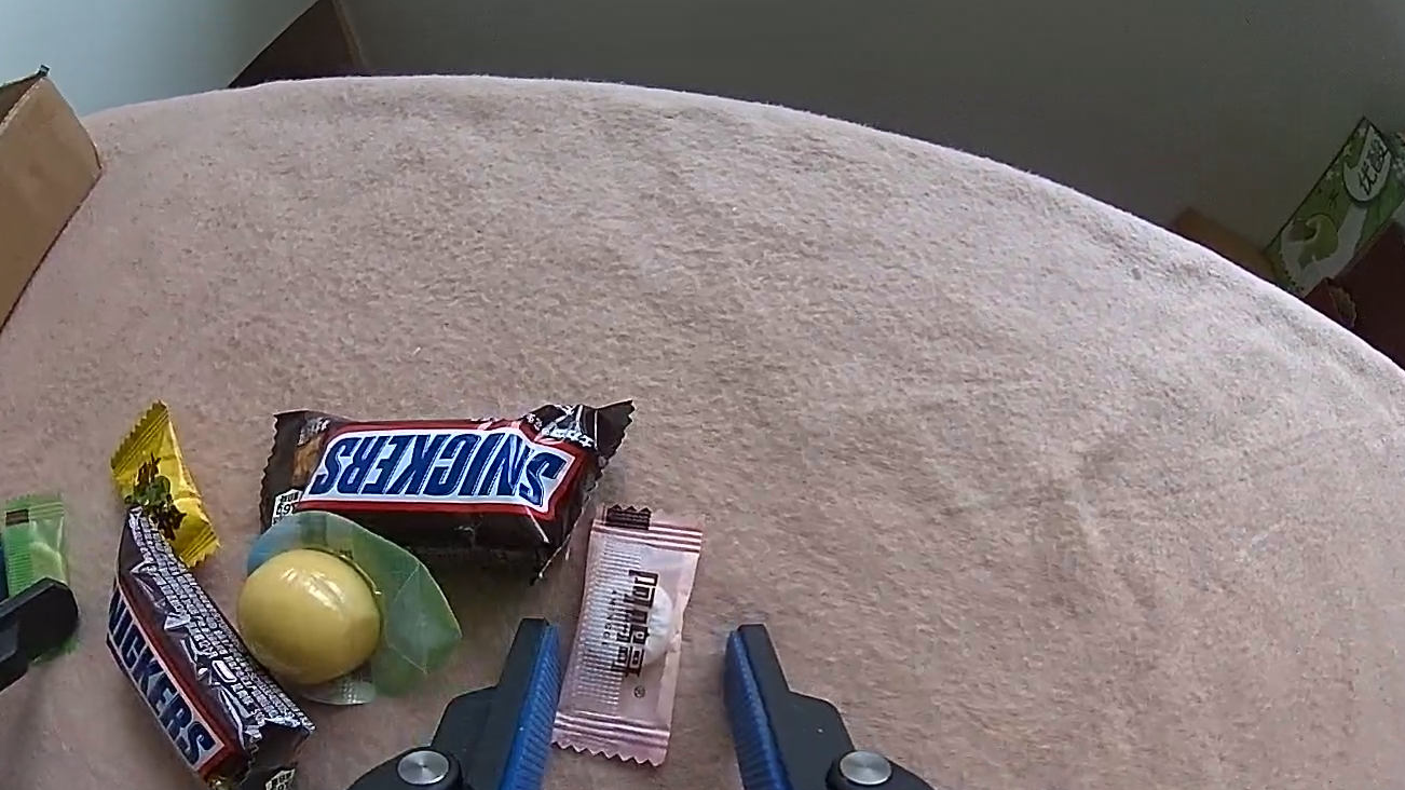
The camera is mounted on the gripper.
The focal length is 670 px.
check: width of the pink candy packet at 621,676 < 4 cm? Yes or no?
Yes.
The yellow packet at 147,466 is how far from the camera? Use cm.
Approx. 13.8 cm.
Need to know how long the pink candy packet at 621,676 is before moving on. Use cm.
Approx. 4.9 cm.
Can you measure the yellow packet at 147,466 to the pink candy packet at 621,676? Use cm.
Approx. 13.0 cm.
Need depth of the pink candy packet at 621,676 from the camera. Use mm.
Approx. 123 mm.
